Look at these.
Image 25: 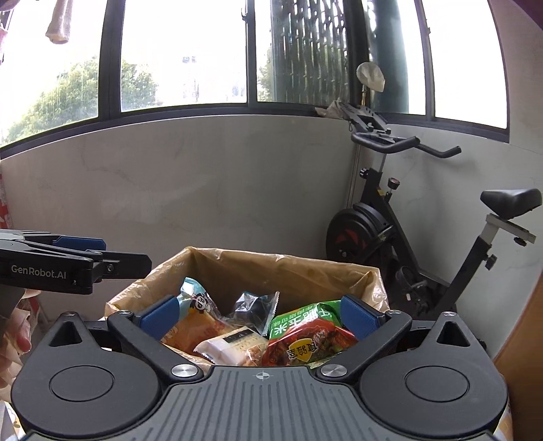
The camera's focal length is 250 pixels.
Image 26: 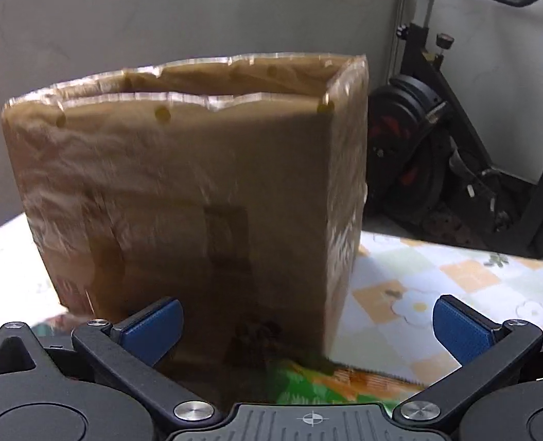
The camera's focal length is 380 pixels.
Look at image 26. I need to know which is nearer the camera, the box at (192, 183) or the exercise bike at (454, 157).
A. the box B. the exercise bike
A. the box
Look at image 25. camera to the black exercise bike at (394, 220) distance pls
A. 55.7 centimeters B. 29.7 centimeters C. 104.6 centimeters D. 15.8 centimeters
C. 104.6 centimeters
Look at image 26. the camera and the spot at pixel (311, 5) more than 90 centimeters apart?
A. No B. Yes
B. Yes
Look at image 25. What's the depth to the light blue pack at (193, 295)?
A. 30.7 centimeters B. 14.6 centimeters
A. 30.7 centimeters
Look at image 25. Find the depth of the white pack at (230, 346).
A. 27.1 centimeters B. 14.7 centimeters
A. 27.1 centimeters
